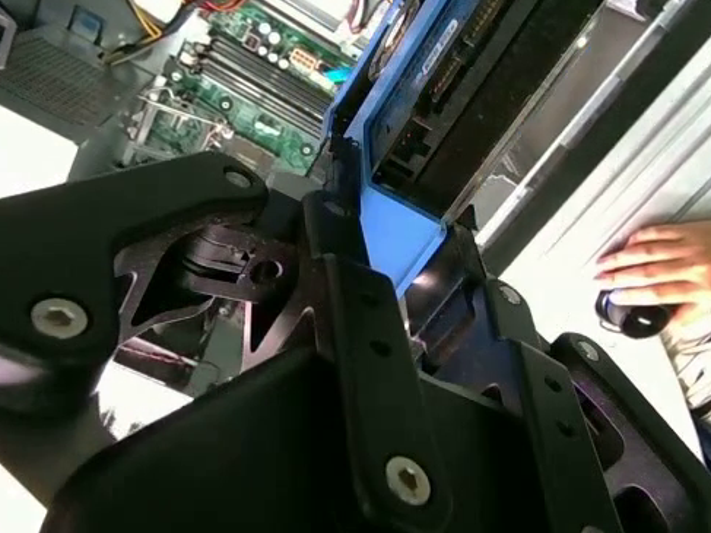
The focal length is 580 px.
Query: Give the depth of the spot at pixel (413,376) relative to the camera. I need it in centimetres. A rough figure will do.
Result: 8 centimetres
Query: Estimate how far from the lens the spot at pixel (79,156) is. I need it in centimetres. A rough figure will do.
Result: 35 centimetres
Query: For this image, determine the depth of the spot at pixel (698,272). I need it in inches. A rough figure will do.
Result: 20 inches
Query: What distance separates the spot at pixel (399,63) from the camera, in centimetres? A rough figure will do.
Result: 15 centimetres
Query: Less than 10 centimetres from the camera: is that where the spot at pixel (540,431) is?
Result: yes
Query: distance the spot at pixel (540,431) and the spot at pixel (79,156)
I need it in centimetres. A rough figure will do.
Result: 34 centimetres
